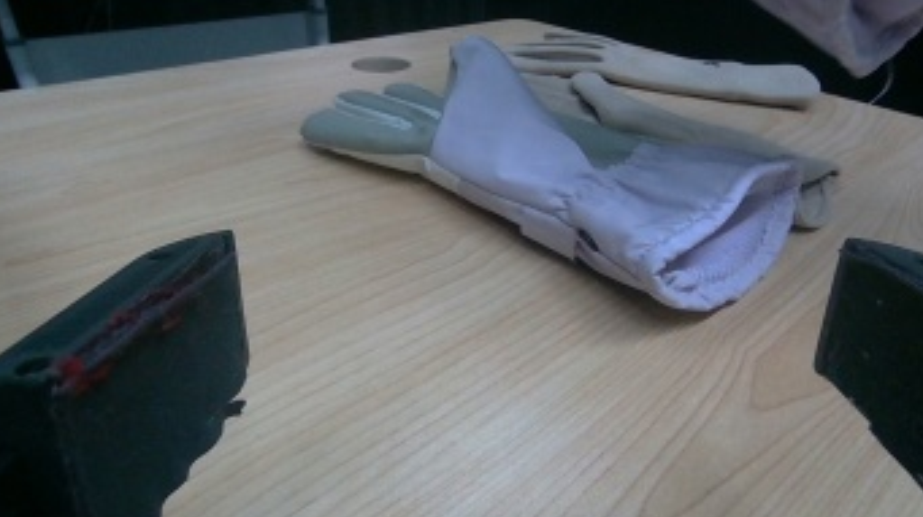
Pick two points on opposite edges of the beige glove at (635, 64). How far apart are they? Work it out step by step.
Actual span ≈ 24.4 cm
Opposite edges: (508, 46), (818, 91)
Apparent span = sqrt((818 - 508)^2 + (91 - 46)^2) = 313 px
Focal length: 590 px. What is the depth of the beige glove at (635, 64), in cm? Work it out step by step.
Distance from the camera = focal length * actual span / apparent span = 590 * 24.4 / 313 = 46.0 cm
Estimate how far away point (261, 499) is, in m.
0.146
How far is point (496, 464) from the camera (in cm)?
15.8
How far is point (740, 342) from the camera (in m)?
0.205
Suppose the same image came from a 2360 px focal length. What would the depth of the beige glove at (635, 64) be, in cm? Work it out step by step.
Distance from the camera = focal length * actual span / apparent span = 2360 * 24.4 / 313 = 184.0 cm
